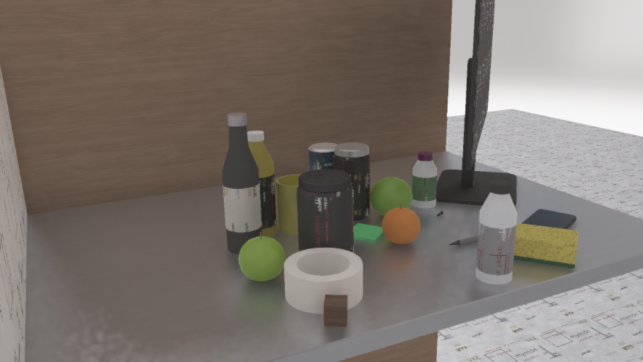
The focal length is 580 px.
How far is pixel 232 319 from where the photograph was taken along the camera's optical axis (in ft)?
2.540

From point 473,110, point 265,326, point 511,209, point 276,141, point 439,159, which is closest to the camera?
point 265,326

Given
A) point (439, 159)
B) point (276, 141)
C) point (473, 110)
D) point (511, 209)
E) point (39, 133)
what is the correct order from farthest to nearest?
point (439, 159) > point (276, 141) > point (39, 133) > point (473, 110) > point (511, 209)

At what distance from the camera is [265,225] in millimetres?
1038

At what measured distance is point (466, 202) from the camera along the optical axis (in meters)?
1.183

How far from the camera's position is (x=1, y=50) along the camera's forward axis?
1.098m

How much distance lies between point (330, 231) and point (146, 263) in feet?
1.025

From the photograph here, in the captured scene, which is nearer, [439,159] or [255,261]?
[255,261]

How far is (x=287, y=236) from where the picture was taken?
41.03 inches

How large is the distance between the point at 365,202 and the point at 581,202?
17.72 inches

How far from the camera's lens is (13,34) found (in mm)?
1100

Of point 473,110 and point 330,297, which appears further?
point 473,110

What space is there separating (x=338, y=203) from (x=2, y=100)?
0.619 meters

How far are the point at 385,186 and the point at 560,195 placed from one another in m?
0.409

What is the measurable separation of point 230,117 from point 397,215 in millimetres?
318

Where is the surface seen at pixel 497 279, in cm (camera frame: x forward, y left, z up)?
(84.9, -25.7, -14.3)

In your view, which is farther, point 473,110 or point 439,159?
point 439,159

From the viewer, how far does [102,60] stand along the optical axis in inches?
46.43

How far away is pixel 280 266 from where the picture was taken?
86.2 cm

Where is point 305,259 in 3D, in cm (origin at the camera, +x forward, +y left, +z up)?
(84.9, 2.4, -11.5)

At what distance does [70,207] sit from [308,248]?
0.609 m

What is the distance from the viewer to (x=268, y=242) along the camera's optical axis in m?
0.862

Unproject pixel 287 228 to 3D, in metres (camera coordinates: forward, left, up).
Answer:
(1.049, 0.061, -0.086)
